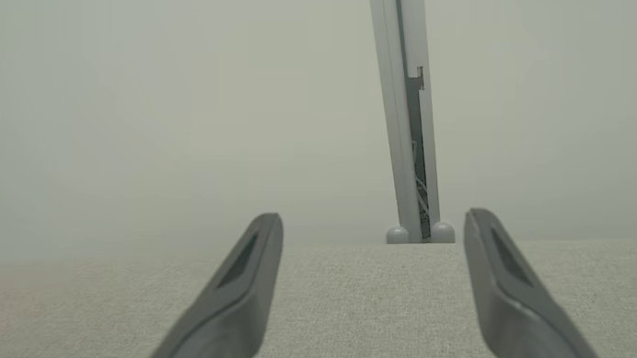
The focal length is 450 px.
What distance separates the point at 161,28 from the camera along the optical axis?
725 millimetres

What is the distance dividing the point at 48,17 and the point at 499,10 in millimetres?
696

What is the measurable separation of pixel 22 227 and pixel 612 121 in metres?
1.077

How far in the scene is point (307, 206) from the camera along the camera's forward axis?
773 millimetres

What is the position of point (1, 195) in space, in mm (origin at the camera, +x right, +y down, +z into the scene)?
(-614, 33, 940)

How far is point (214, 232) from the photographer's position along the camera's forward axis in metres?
0.840

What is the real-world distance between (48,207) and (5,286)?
1.364 ft

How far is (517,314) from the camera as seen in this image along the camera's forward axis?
0.073m

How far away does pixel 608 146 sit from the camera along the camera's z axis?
1.991 feet

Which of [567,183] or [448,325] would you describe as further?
[567,183]

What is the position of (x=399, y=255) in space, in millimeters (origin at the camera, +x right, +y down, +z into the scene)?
(80, 75, 440)

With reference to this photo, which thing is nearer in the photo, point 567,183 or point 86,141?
point 567,183

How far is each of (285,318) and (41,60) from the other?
0.688 m

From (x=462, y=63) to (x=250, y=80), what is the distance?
32.1 cm

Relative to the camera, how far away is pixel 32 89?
826 millimetres

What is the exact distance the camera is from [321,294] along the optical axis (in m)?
0.389

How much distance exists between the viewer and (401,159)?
0.704 metres

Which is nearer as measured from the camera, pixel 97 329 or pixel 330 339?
pixel 330 339

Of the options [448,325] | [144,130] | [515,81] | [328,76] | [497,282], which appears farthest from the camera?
[144,130]

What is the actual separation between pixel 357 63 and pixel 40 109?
1.868 ft

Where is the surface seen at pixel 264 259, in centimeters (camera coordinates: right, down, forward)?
(-1.1, 1.6, 9.3)

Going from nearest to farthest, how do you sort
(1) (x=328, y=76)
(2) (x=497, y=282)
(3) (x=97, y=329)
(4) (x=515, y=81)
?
(2) (x=497, y=282), (3) (x=97, y=329), (4) (x=515, y=81), (1) (x=328, y=76)

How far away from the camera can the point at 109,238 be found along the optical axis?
0.911 metres
